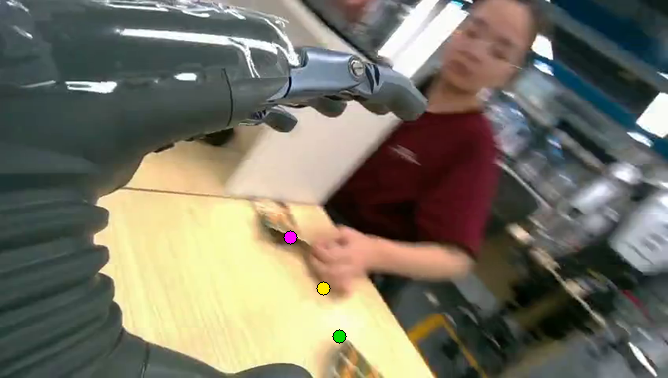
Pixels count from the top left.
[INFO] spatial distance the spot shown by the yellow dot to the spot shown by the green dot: 63 mm
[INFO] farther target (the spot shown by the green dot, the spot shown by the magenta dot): The spot shown by the magenta dot
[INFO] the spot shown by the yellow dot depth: 427 mm
